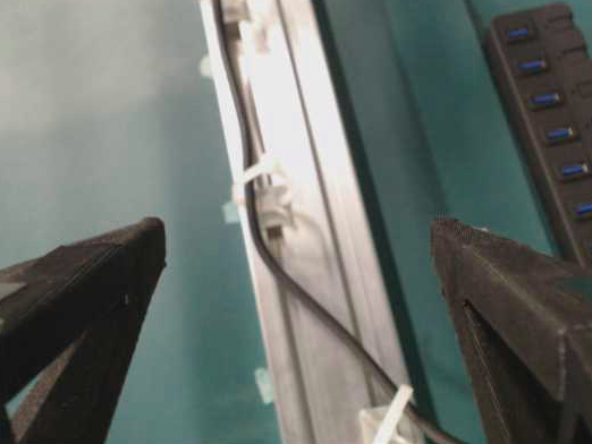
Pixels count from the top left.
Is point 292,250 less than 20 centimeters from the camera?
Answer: No
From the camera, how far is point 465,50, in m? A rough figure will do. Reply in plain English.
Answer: Point 465,50 lies at roughly 0.41 meters from the camera.
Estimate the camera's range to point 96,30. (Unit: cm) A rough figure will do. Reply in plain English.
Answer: The distance from the camera to point 96,30 is 44 centimeters.
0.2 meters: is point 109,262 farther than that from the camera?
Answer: No
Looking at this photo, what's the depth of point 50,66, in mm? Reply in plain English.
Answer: The distance between the lens and point 50,66 is 432 millimeters.
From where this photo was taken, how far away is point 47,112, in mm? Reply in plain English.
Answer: The estimated depth of point 47,112 from the camera is 421 millimeters.
